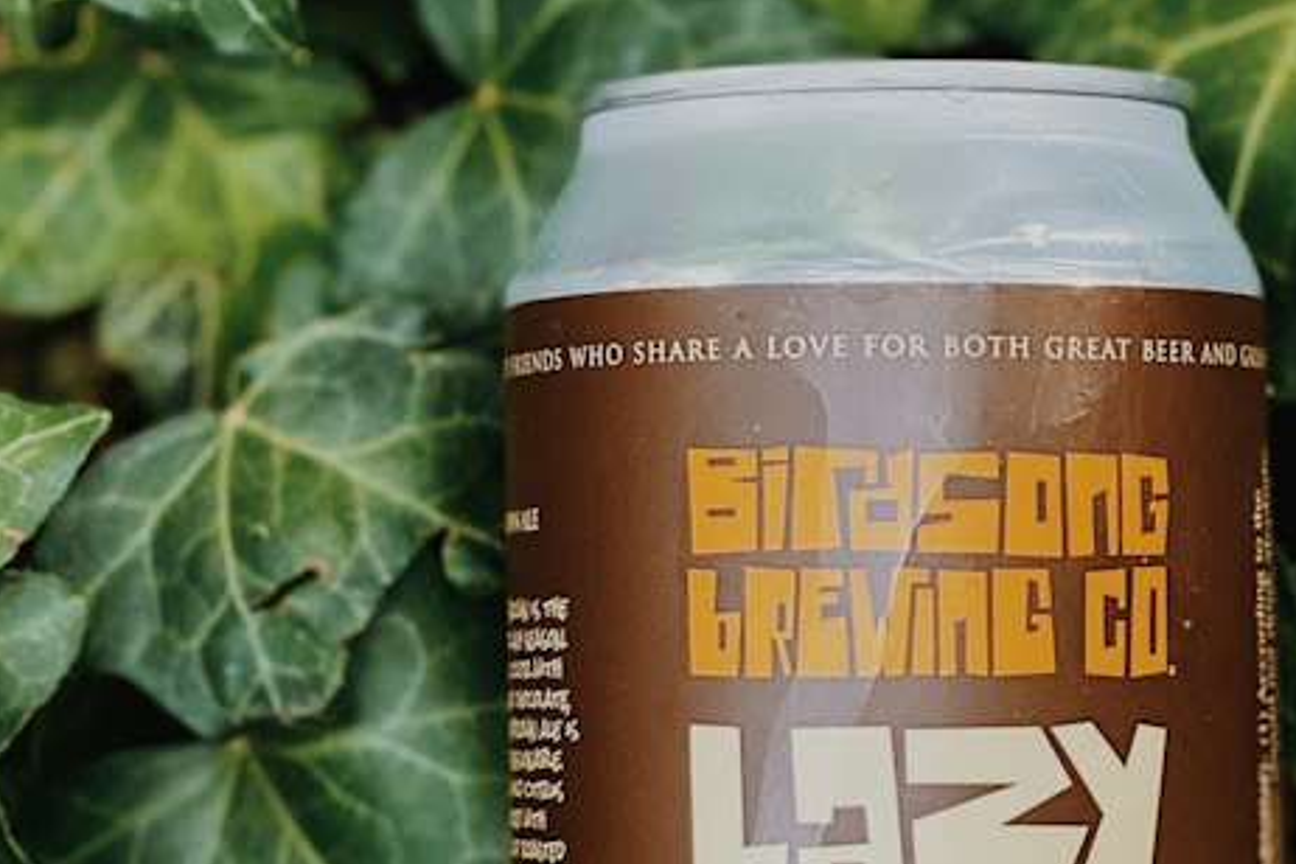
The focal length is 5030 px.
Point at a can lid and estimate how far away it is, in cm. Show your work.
Position in the image: (896, 79)
Edges: (596, 88), (1173, 79)
Size in pixels = sqrt((1173 - 596)**2 + (88 - 79)**2) = 577 px
Real size ~ 5.0 cm
Distance = focal length * real size / size in pixels = 5030 * 5.0 / 577 = 43.6 cm
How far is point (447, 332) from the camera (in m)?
0.496
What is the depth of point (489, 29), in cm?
50.8
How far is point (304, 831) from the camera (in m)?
0.496
